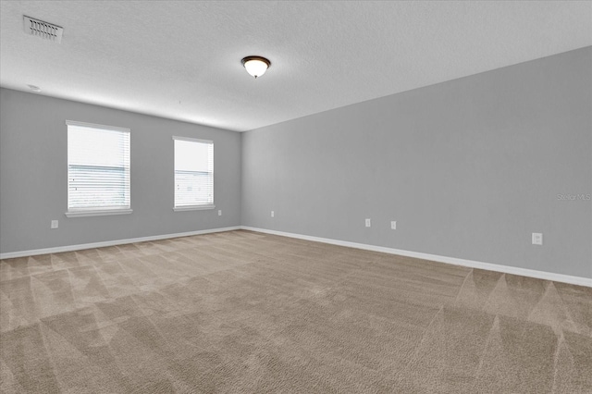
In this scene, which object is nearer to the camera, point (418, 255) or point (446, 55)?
point (446, 55)

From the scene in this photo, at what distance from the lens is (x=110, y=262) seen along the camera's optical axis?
3793 mm

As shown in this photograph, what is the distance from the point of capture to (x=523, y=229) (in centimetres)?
319

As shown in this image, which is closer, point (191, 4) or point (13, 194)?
point (191, 4)

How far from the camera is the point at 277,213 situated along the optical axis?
6164 millimetres

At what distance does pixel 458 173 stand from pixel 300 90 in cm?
255

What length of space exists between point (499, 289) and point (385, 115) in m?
2.88

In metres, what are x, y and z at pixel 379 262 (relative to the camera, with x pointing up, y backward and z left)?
(-0.92, -3.80, -1.18)

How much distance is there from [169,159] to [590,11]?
6290 mm

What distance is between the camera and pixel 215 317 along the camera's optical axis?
214 cm

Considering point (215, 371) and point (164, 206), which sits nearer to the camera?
point (215, 371)

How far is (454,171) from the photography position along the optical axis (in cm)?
371

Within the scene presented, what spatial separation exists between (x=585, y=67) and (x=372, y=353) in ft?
12.0

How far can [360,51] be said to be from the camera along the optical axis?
2.93 meters

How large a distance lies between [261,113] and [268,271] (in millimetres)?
3249

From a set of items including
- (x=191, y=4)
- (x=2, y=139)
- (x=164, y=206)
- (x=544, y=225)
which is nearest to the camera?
(x=191, y=4)

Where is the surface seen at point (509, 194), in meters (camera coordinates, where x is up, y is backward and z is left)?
(0.03, -3.29, -2.59)

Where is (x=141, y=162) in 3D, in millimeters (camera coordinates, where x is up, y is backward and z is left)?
(684, -5328, 3054)

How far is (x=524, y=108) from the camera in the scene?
3.18 meters

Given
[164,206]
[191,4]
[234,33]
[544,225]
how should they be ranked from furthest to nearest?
[164,206] → [544,225] → [234,33] → [191,4]

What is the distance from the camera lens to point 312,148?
5477 millimetres

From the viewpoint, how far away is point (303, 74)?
3539 mm

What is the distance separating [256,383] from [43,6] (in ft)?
10.5
